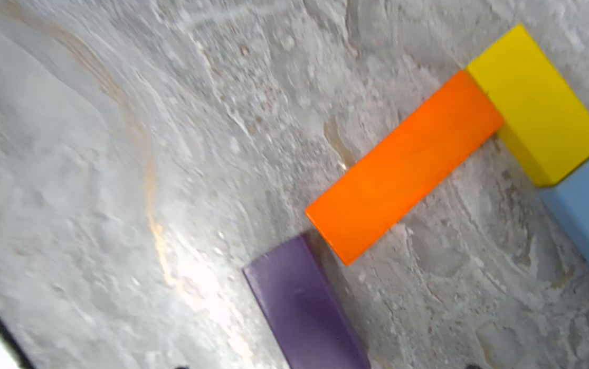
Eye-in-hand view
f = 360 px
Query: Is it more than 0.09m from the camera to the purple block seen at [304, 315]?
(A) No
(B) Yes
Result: (B) Yes
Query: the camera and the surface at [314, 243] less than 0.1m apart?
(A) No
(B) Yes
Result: (A) No
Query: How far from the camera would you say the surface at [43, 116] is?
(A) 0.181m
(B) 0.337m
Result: (A) 0.181m
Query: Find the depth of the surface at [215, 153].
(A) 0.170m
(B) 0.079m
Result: (A) 0.170m
